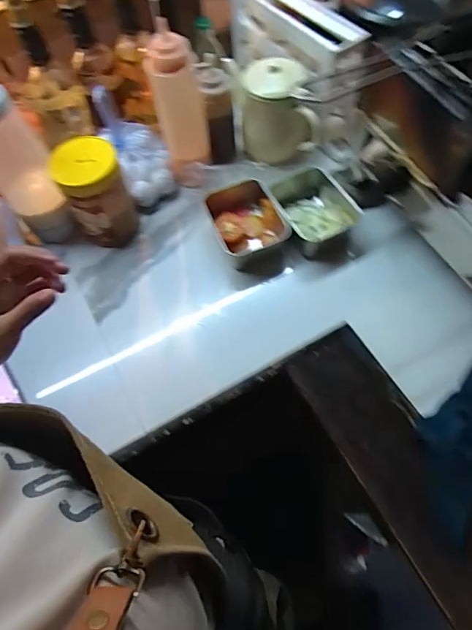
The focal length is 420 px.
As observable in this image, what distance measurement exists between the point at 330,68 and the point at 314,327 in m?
0.457

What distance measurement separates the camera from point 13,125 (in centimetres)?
64.2

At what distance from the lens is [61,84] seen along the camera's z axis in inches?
28.40

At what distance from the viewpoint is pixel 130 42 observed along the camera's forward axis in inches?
27.68

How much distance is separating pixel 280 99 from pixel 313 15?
0.173 meters

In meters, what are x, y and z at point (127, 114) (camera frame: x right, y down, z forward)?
(-0.197, -0.364, 0.772)

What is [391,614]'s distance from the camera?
28.79 inches

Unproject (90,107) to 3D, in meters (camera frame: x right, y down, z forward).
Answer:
(-0.254, -0.362, 0.740)

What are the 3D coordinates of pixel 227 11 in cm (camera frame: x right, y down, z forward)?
(-1.7, -60.4, 84.5)

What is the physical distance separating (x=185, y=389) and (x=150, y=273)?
0.670ft

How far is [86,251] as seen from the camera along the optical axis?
716 mm

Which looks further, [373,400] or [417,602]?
[417,602]

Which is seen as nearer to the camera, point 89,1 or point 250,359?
point 250,359

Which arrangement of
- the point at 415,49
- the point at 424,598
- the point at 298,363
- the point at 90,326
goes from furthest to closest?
the point at 424,598, the point at 90,326, the point at 298,363, the point at 415,49

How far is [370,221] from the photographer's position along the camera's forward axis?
0.691 m

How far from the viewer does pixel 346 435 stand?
53.4 centimetres

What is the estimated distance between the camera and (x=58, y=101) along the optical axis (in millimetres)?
711

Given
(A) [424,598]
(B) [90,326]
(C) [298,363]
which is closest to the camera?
(C) [298,363]

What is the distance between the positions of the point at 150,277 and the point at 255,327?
7.44 inches

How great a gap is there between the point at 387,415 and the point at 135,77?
676mm

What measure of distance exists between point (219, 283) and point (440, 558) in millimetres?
447

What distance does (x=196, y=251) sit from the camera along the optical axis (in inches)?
27.10

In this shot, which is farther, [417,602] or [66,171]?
[417,602]
